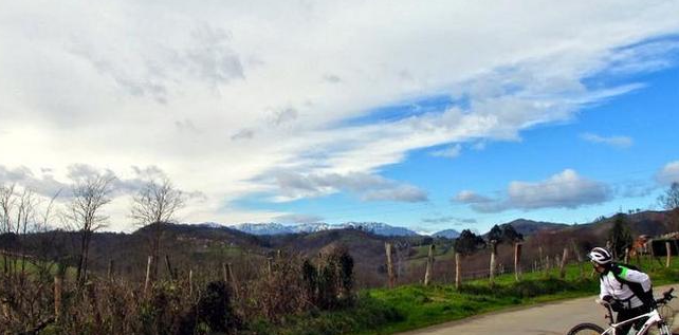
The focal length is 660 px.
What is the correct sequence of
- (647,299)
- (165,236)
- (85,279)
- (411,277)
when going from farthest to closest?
(411,277)
(165,236)
(85,279)
(647,299)

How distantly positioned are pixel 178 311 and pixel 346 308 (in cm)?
657

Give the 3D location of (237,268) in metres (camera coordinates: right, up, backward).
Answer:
(-2.97, -2.96, -19.43)

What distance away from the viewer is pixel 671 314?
1684 cm

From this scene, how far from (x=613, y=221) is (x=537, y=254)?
8.91 metres

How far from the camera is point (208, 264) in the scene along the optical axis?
18.2m

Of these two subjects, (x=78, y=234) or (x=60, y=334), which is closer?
(x=60, y=334)

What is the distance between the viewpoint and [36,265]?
494 inches

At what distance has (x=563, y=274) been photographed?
37456 mm

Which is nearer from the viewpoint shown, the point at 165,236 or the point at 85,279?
the point at 85,279

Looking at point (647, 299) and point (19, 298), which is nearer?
point (647, 299)

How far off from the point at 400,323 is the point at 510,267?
4921 centimetres

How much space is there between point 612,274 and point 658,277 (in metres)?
38.9

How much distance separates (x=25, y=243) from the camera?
13.9 meters

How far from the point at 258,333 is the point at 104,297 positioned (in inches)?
152

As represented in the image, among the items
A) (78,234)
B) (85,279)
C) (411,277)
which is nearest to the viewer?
(85,279)

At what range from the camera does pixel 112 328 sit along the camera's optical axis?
1338 cm

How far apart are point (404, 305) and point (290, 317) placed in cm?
701

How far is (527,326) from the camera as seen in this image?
18.9 metres

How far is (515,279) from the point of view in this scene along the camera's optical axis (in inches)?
1410

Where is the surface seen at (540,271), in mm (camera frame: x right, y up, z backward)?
(15924, -8189, -51885)

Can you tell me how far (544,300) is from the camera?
98.0ft

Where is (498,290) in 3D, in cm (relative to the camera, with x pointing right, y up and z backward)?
(740, -570, -3060)
